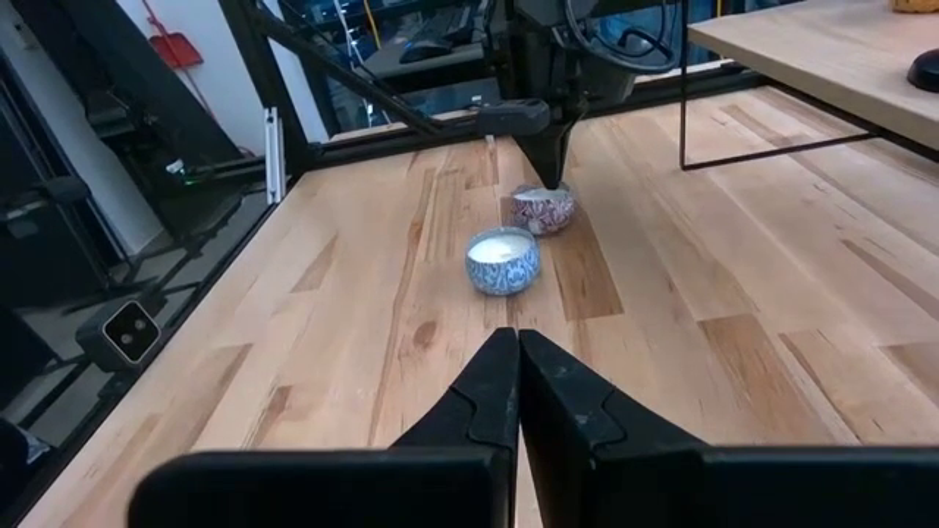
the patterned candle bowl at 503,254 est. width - 6.0 centimetres
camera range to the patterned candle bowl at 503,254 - 40.0 centimetres
